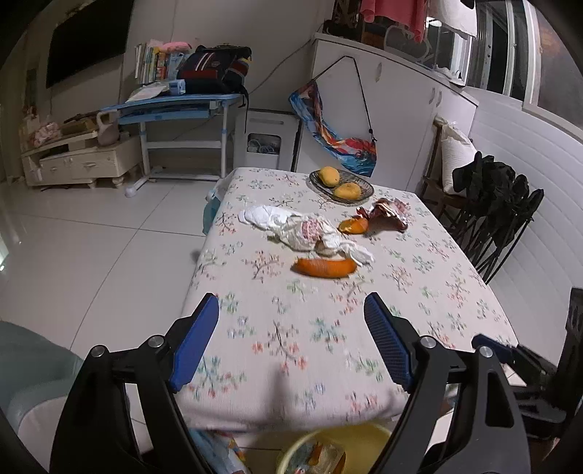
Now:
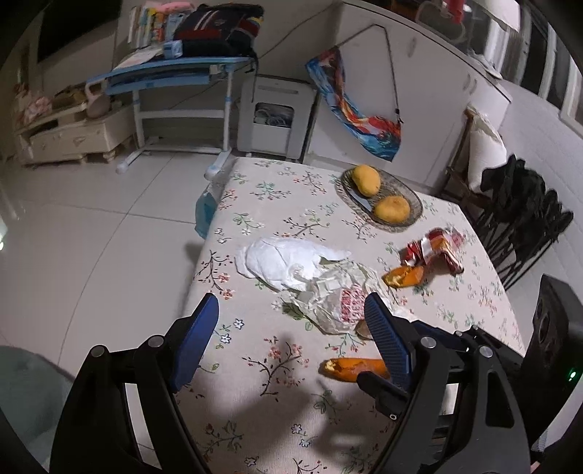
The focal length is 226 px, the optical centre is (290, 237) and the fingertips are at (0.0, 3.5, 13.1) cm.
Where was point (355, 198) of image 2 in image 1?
[320, 187]
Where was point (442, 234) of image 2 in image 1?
[384, 201]
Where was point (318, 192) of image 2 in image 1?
[293, 185]
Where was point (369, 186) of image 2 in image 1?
[330, 180]
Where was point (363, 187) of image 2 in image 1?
[326, 180]
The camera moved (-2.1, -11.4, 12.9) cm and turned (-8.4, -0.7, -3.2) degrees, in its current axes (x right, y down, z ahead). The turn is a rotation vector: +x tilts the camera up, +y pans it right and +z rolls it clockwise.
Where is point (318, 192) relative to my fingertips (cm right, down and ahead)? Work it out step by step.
Match in image 1: (293, 185)
Lens distortion: small
Corrected for the turn = (293, 185) rotated by (8.4, 0.7, 3.2) degrees = (300, 149)
Parallax in y = 149 - 192 = -43 px
Pixels from centre = 149 - 237 = -88 px
Depth = (focal length * move down - pixels from centre * move ahead) / parallax = (226 * (-11.4) - (-88) * 12.9) / (-43) = (-2576.4 - (-1135.2)) / (-43) = -1441.2 / (-43) = 33.5 cm
Right of the camera: about 4.3 cm
Down from the camera: about -6.8 cm
Offset = (right, down, depth) - fingertips = (4.3, -6.8, 33.5) - (0.0, 3.5, 13.1) = (4.3, -10.3, 20.4) cm
Between the fingers? no
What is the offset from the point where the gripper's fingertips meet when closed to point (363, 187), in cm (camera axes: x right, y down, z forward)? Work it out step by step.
Match in image 1: (326, 180)
Lens distortion: small
Corrected for the turn = (326, 180) rotated by (8.4, 0.7, 3.2) degrees = (335, 145)
Parallax in y = 145 - 187 = -42 px
Pixels from centre = 145 - 237 = -92 px
Depth = (focal length * move down - pixels from centre * move ahead) / parallax = (226 * (-11.4) - (-92) * 12.9) / (-42) = (-2576.4 - (-1186.8)) / (-42) = -1389.6 / (-42) = 33.1 cm
Right of the camera: about 11.4 cm
Down from the camera: about -7.7 cm
Offset = (right, down, depth) - fingertips = (11.4, -7.7, 33.1) - (0.0, 3.5, 13.1) = (11.4, -11.2, 20.0) cm
Between the fingers? no
